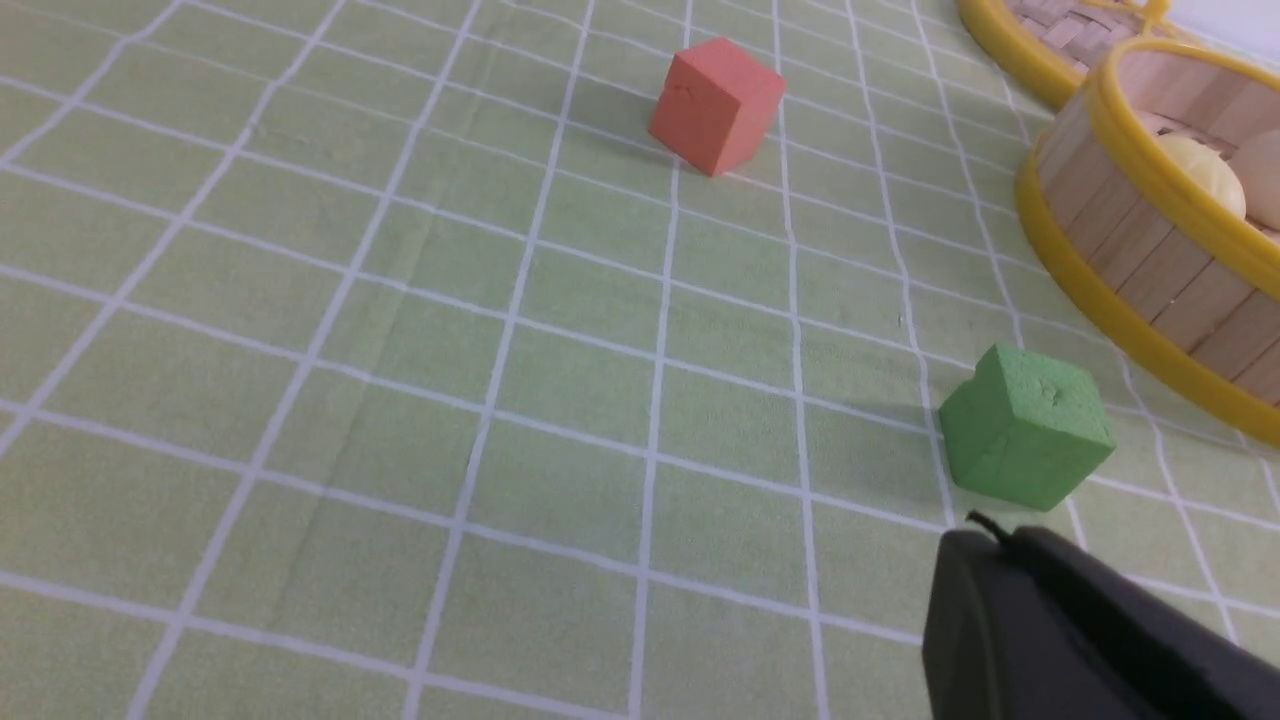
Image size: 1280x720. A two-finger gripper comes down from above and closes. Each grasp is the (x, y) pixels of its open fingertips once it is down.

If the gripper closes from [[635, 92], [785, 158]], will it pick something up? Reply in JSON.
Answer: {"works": true}

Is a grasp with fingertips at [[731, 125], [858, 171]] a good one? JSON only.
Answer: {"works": false, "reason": "finger_hits_object"}

